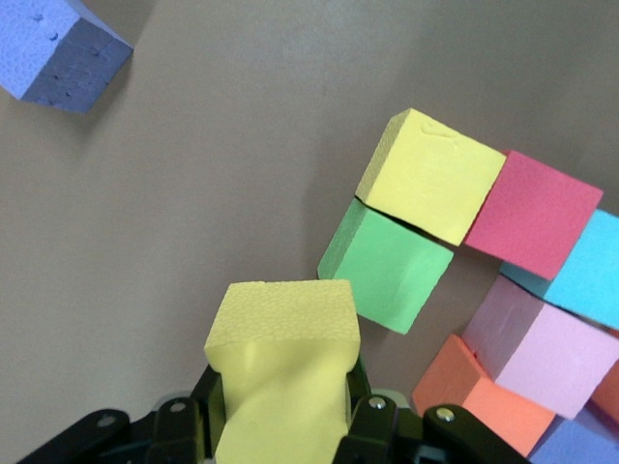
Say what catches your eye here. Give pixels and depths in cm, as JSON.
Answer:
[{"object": "green cube", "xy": [387, 264], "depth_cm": 22.3}, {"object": "yellow cube", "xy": [430, 176], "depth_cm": 21.2}]

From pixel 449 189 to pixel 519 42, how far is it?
12.9 centimetres

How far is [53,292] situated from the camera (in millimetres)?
297

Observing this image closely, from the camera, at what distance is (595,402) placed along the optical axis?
0.922 feet

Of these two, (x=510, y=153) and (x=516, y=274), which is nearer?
(x=510, y=153)

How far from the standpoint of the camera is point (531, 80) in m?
0.26

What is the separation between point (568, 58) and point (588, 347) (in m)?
0.19

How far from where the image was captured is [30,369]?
1.023 ft

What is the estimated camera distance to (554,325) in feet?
0.74

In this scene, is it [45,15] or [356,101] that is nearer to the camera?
[45,15]

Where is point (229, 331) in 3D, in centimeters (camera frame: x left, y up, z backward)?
(3.1, -3.7, -14.0)

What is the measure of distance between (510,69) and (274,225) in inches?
7.82

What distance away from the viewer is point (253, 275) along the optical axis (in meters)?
0.29

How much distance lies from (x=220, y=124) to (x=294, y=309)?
0.17 metres

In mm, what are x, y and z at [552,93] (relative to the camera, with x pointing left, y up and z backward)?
(-168, 98, -258)

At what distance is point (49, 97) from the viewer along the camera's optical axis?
0.22 m

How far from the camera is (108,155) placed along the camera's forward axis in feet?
0.90

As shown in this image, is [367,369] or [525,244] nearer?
[525,244]
